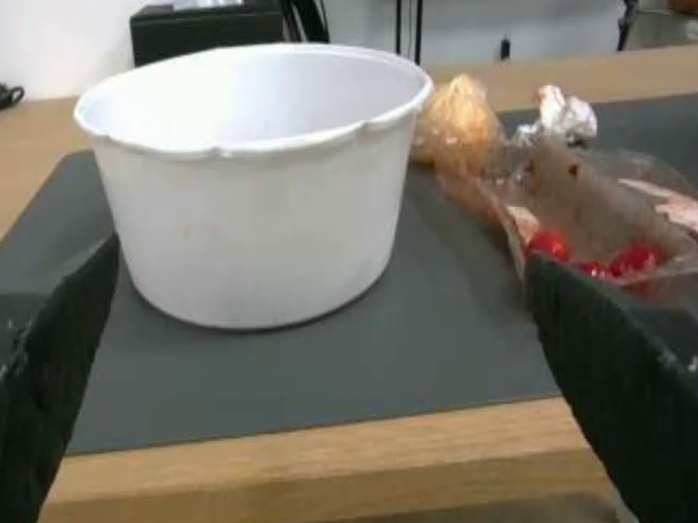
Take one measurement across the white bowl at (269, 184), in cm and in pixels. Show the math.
True size ≈ 17.5 cm
Opposite edges: (111, 207), (406, 165)
Size in pixels = √((406 - 111)² + (207 - 165)²) = 298 px
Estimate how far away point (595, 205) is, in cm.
35.4
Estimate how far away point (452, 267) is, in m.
0.348
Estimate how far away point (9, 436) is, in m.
0.082
